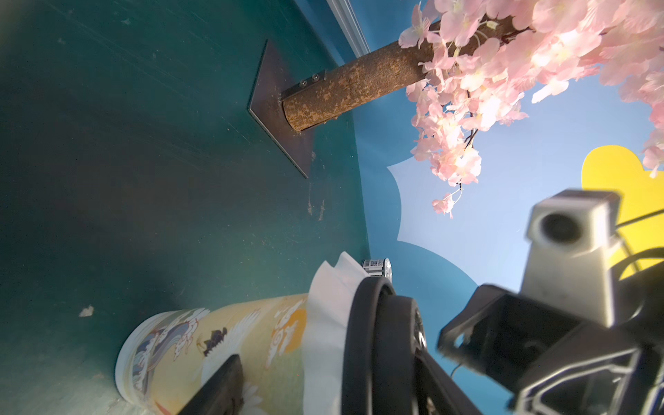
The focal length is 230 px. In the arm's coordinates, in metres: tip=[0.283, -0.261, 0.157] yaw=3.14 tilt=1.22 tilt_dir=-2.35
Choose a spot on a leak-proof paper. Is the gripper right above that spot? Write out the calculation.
Leak-proof paper: at (325, 324)
Going straight down, the gripper lands at: (172, 327)
Gap right in the image ≈ -0.017 m, after correcting for the viewing angle (in raw pixels, the point is right of the landing spot)
Gap up in the image ≈ 0.011 m
Image right, in the arm's axes = (cos(yaw), sin(yaw)) = (cos(3.14), sin(3.14)) = (-1.000, 0.002)
Image up, in the arm's axes = (-sin(yaw), cos(yaw)) = (-0.002, -1.000)
Move = gap right × image right + gap up × image up = -0.017 × (-1.000, 0.002) + 0.011 × (-0.002, -1.000) = (0.017, -0.011) m
Target = tip + move = (0.283, -0.261) + (0.017, -0.011) = (0.300, -0.272) m
Length of the move = √(0.017² + (-0.011)²) = 0.02025 m
Lined up (within 0.02 m)? 0.02025 ≥ 0.02, so no
